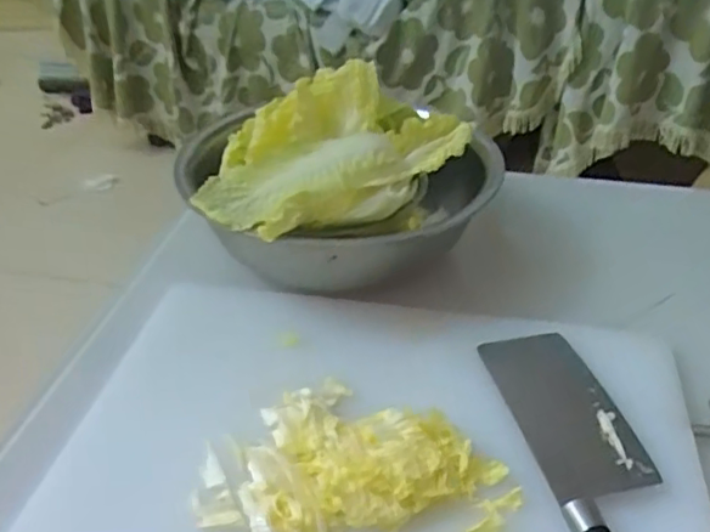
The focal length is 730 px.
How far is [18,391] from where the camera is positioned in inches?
57.85

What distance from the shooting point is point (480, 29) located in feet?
5.07

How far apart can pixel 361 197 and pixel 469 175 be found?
0.12 metres

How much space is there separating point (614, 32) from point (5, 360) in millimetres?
1370

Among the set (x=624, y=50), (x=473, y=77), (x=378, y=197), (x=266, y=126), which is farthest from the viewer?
(x=473, y=77)

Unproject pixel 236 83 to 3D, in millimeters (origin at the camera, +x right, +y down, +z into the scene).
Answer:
(-306, -472, 1876)

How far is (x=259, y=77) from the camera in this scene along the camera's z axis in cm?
174.4

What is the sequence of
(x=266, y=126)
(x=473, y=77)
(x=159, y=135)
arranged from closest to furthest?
(x=266, y=126) < (x=473, y=77) < (x=159, y=135)

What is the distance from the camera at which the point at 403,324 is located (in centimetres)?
65.0

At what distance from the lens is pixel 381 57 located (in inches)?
58.09

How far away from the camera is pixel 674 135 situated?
4.659 ft

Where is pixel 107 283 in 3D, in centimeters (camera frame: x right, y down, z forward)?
(-48.4, 3.5, 142.3)

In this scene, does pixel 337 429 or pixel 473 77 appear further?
pixel 473 77

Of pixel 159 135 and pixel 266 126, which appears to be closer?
pixel 266 126

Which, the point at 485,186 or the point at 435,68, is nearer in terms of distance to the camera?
the point at 485,186

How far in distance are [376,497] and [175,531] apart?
0.30m

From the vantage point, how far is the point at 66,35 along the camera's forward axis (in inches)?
78.26

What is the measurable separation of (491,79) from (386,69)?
0.22 m

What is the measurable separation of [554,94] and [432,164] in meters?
0.85

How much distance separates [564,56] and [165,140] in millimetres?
1017

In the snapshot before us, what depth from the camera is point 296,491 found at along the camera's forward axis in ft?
1.62

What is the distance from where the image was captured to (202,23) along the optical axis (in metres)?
1.62

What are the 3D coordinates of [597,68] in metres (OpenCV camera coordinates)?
(0.475, -0.387, 1.422)
